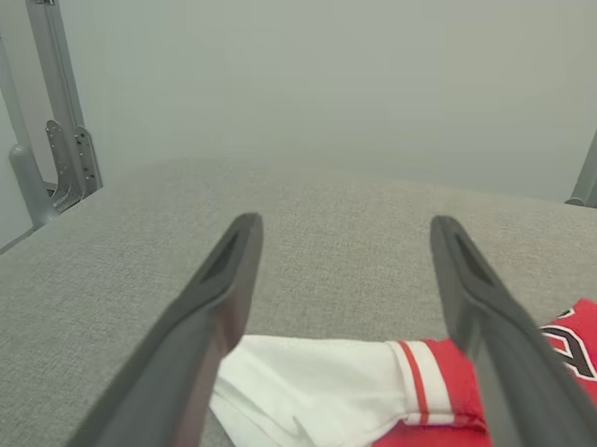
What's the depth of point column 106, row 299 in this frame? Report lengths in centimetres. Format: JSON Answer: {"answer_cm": 29.1}
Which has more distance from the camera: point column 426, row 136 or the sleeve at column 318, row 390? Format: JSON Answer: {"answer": "point column 426, row 136"}
